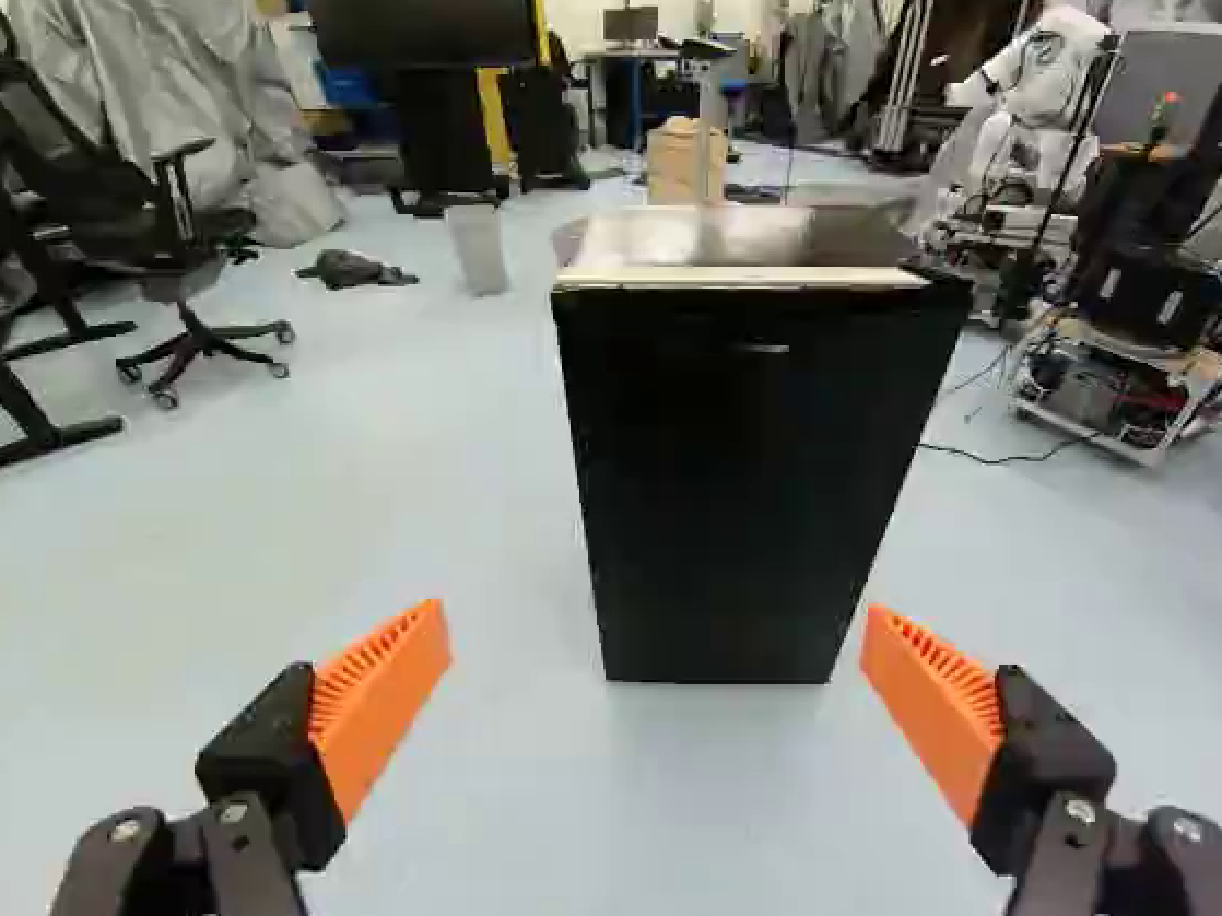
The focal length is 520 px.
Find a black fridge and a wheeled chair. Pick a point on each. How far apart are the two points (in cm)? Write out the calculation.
Black fridge: at (739, 479), depth ≈ 71.7 cm
Wheeled chair: at (182, 248), depth ≈ 153.2 cm
Gap in the image plane ≈ 174.5 cm
Depth gap = 153.2 - 71.7 = 81.5 cm
Total distance = √(gap in the image plane² + depth gap²) = √(174.5² + 81.5²) = 192.6 cm
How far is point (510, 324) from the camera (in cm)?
245.2
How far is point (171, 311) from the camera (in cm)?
261.3
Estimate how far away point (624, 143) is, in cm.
680.9
